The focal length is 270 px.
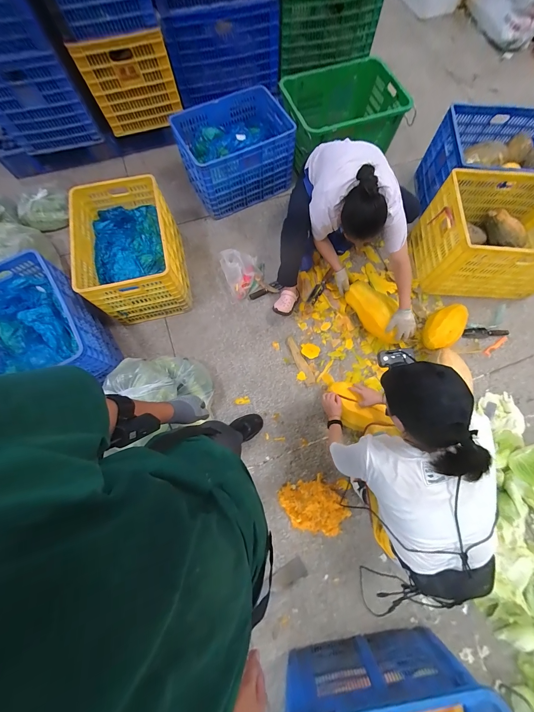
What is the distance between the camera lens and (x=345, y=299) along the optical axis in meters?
1.492

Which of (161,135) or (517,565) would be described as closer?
(517,565)

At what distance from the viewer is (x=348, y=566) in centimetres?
116.2

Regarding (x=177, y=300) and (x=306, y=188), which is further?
(x=177, y=300)

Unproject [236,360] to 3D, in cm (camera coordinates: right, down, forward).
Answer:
(-15.4, 2.0, 146.3)

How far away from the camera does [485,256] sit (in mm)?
1232

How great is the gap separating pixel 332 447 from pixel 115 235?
160.7 centimetres

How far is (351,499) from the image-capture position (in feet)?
3.958

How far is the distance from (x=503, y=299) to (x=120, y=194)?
2.336 metres

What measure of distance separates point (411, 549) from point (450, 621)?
2.465ft

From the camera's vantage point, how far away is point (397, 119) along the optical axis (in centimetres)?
165.8

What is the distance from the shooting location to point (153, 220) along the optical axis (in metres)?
1.629

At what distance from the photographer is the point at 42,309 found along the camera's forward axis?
4.340ft

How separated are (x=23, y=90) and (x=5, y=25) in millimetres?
285

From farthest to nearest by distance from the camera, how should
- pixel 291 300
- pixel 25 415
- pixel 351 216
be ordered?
pixel 291 300 > pixel 351 216 > pixel 25 415

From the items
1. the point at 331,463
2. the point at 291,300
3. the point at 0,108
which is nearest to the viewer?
the point at 331,463

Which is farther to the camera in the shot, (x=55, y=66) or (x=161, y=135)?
(x=161, y=135)

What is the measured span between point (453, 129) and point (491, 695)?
2.516 meters

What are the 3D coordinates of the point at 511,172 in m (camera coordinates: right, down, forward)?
(1.291, -0.965, 1.319)

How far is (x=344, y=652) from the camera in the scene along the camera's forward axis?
40.33 inches

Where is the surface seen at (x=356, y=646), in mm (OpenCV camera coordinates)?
(351, 1121, 1039)

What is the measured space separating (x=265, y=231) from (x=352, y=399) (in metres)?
1.281

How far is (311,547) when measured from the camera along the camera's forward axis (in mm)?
1195
